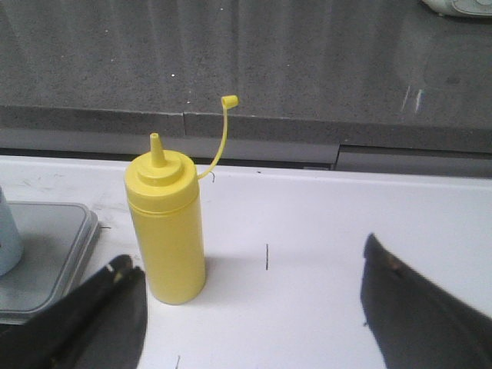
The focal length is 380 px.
In a straight line, how far is the yellow bottle at (161, 178) from the fingertips?
A: 0.112 meters
B: 0.197 meters
Answer: B
